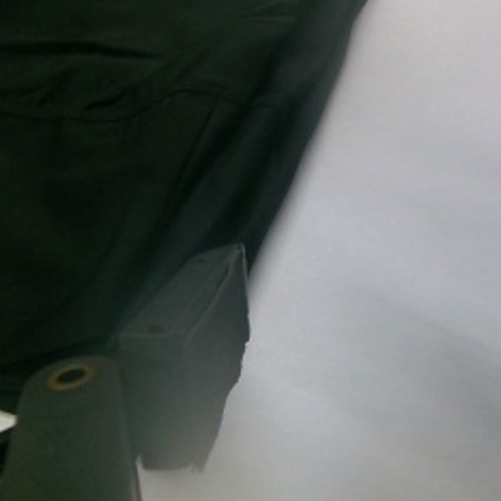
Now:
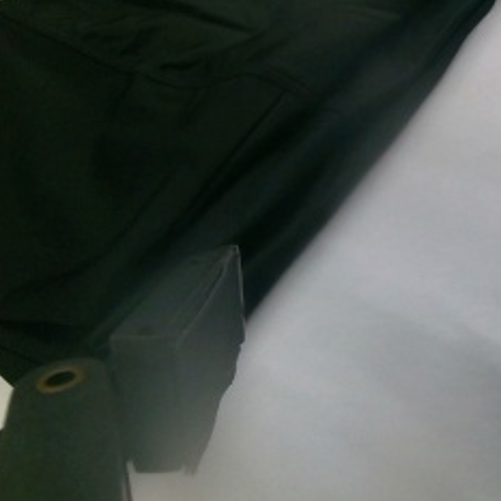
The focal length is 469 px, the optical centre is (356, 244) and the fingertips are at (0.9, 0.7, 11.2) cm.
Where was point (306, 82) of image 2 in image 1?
[234, 87]
